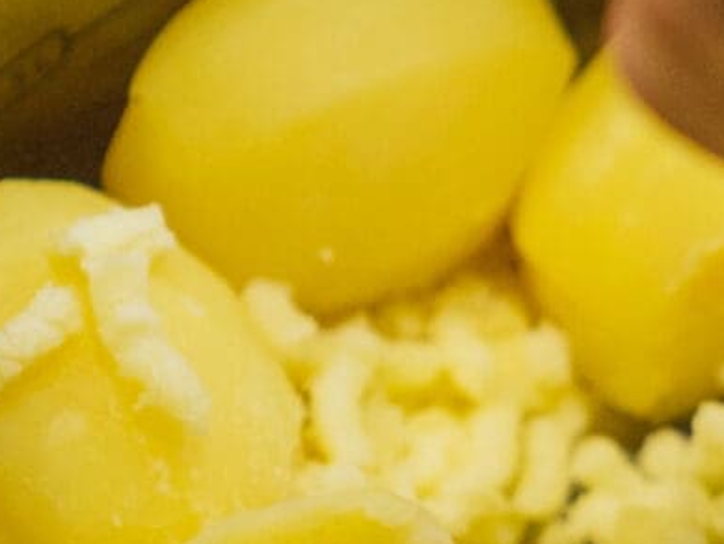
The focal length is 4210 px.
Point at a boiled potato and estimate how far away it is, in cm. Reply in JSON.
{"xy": [345, 112], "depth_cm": 62.8}
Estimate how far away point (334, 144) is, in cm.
62.8
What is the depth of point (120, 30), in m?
0.653
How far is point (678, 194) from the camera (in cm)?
63.1
